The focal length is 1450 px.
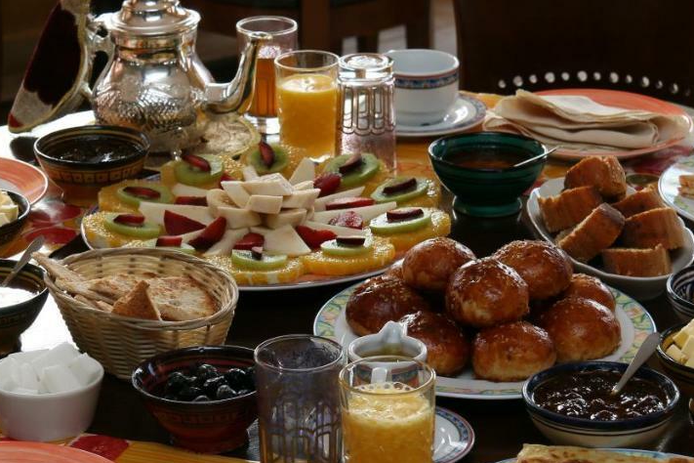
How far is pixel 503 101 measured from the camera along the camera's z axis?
2171 mm

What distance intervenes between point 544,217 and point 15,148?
32.3 inches

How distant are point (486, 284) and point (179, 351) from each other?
0.30 metres

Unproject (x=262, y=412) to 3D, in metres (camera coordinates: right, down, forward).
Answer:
(-0.07, 0.15, 1.23)

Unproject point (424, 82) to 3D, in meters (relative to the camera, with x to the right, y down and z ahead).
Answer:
(0.11, -0.22, 2.17)

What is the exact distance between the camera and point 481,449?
129 centimetres

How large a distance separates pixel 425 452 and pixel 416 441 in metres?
0.02

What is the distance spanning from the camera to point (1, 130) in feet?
7.32

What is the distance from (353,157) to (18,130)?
53 cm

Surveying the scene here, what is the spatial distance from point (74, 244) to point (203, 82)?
384mm

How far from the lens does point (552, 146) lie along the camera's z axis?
2063 millimetres

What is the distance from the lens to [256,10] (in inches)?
147

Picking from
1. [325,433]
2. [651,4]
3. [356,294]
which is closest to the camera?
[325,433]

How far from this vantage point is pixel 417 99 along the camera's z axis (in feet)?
7.17

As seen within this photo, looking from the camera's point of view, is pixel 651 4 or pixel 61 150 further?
pixel 651 4

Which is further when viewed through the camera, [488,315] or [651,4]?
[651,4]

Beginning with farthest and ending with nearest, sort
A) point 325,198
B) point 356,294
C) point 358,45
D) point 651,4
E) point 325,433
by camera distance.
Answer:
1. point 358,45
2. point 651,4
3. point 325,198
4. point 356,294
5. point 325,433

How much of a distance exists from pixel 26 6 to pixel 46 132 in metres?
3.13

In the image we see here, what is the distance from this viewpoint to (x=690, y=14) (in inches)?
103

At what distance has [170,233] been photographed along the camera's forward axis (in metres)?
1.73

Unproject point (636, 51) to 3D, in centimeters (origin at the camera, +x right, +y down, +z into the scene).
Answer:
(53, -33, 269)

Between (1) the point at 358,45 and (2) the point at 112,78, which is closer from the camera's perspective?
(2) the point at 112,78

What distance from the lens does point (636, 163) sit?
6.72 ft
